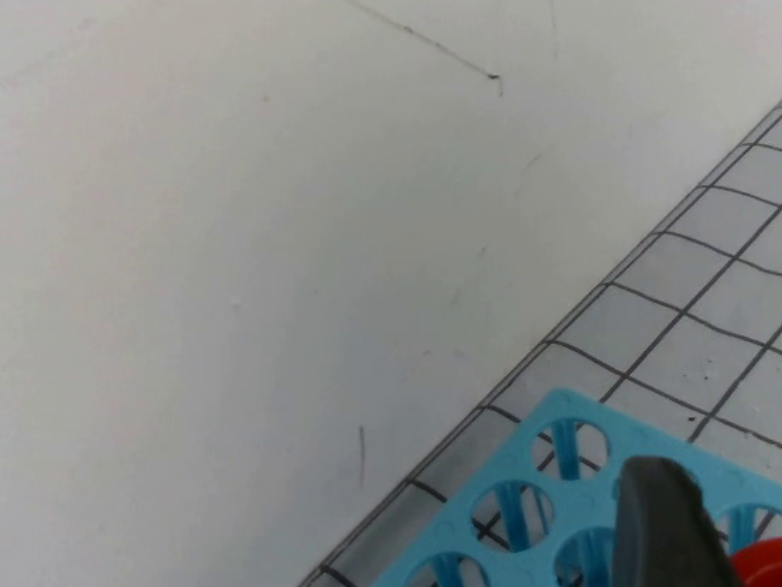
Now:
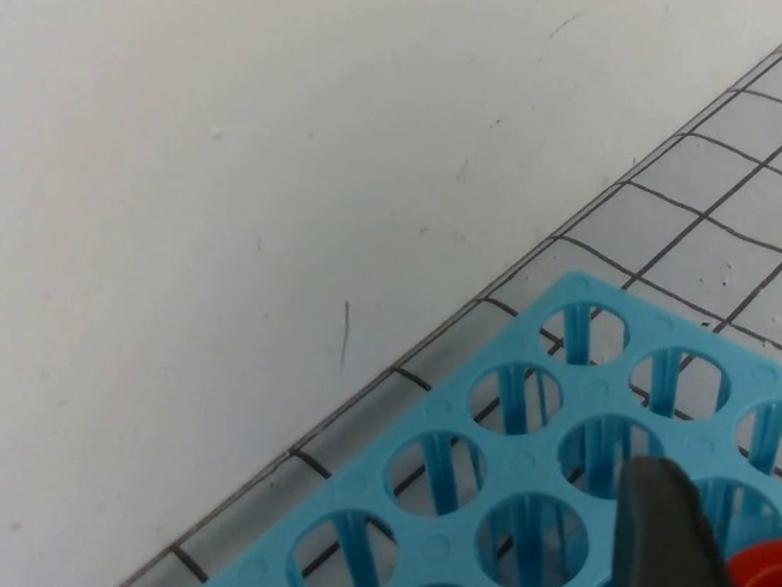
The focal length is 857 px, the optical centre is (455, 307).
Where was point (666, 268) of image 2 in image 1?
[652, 365]
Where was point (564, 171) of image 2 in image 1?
[551, 283]
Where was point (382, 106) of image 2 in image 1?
[379, 257]
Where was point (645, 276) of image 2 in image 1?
[633, 375]
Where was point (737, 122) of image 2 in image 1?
[708, 218]
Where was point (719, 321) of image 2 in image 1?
[703, 415]
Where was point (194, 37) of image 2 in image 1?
[214, 231]
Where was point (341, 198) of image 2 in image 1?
[348, 339]
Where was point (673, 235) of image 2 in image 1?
[656, 333]
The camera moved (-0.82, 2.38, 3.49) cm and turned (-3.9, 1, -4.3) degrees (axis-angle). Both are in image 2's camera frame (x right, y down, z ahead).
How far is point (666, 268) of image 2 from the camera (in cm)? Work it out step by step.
In image 1: (652, 365)
Lens distortion: small
Without the rotation = (652, 365) rotated by (3.9, -1, 4.3) degrees = (633, 320)
Disparity in y = 320 - 268 = 52 px
Pixels from centre = 320 - 307 = 13 px
Depth = (focal length * move down - pixels from centre * move ahead) / disparity = (857 * 2.38 - 13 * 3.49) / 52 = (2039.66 - 45.37) / 52 = 1994.29 / 52 = 38.4 cm
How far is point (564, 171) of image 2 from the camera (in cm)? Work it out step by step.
In image 1: (551, 283)
Lens distortion: small
Without the rotation = (551, 283) rotated by (3.9, -1, 4.3) degrees = (540, 231)
Disparity in y = 231 - 171 = 60 px
Pixels from centre = 231 - 307 = -76 px
Depth = (focal length * move down - pixels from centre * move ahead) / disparity = (857 * 2.38 - (-76) * 3.49) / 60 = (2039.66 - (-265.24)) / 60 = 2304.9 / 60 = 38.4 cm
